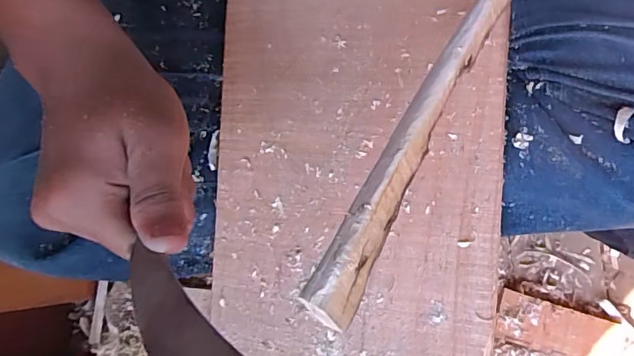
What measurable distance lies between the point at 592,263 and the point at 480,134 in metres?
0.27

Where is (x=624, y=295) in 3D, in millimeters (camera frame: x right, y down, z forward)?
(306, 118, 455)

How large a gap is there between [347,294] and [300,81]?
0.20 metres

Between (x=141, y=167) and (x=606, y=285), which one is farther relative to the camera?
(x=606, y=285)

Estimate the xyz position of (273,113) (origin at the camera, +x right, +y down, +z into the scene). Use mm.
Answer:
(-29, -46, 347)

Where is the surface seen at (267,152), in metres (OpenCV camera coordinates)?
(-0.033, -0.019, 0.350)

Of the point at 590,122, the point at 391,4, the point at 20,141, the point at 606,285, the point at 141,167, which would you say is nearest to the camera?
the point at 141,167

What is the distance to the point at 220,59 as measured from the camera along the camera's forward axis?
14.79 inches

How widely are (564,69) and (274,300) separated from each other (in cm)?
24.5

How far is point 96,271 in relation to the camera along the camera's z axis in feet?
1.23

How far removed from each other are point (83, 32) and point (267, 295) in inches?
7.90

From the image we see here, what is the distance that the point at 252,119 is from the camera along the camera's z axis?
35.5 centimetres

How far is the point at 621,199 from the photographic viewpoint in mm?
278

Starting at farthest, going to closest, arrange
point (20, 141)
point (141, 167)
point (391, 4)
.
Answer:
point (20, 141)
point (391, 4)
point (141, 167)

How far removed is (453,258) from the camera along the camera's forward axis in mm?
298

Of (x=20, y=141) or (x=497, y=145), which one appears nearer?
(x=497, y=145)

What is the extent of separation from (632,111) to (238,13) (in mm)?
273

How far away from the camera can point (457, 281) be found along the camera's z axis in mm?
297

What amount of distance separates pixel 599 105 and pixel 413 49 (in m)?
0.12

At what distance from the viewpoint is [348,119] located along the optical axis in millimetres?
323

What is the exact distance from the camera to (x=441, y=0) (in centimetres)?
29.9

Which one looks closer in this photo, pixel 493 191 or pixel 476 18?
pixel 476 18

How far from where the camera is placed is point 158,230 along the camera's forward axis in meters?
0.20
